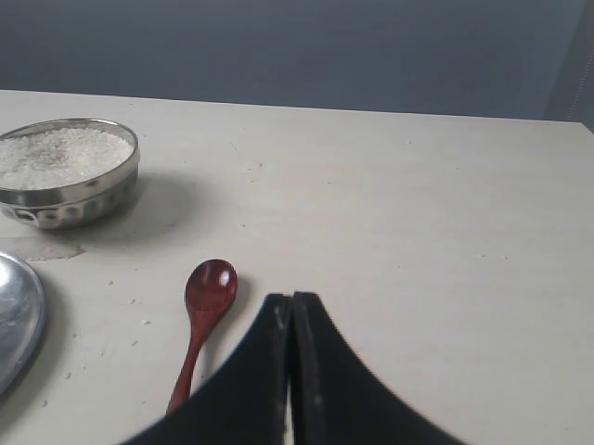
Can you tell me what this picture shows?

A dark red spoon lies on a pale tabletop near a metal bowl of white grains and a partly visible round metal dish, with a dark gripper reaching in from the bottom.

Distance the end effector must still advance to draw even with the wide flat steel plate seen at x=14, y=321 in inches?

The wide flat steel plate seen at x=14, y=321 is 7.0 in ahead.

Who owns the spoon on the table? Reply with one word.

Unknown

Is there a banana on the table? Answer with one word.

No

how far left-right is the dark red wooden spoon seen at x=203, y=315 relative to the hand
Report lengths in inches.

2.5 in left or so.

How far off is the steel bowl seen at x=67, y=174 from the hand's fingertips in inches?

My estimate: 14.0 in.

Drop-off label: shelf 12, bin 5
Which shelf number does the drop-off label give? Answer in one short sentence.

The label gives shelf 12.

